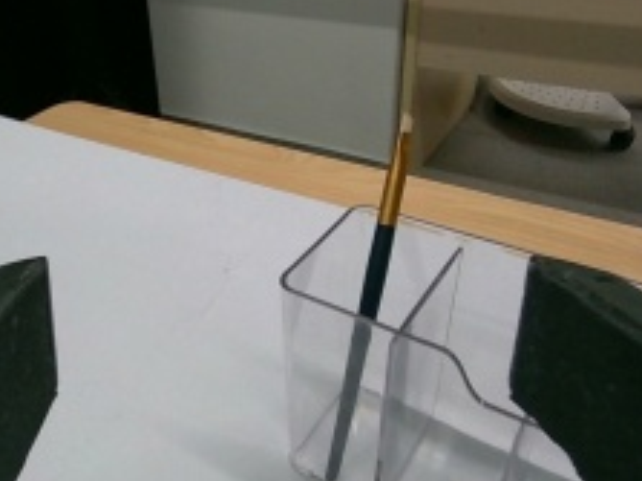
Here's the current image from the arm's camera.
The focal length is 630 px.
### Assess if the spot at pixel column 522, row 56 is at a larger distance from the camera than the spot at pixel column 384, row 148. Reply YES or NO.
NO

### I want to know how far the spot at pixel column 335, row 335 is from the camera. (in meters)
0.208

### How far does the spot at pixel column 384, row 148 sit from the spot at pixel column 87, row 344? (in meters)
1.341

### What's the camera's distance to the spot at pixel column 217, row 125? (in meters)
1.782

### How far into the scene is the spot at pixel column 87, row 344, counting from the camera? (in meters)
0.326

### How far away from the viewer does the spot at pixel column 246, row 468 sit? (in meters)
0.266

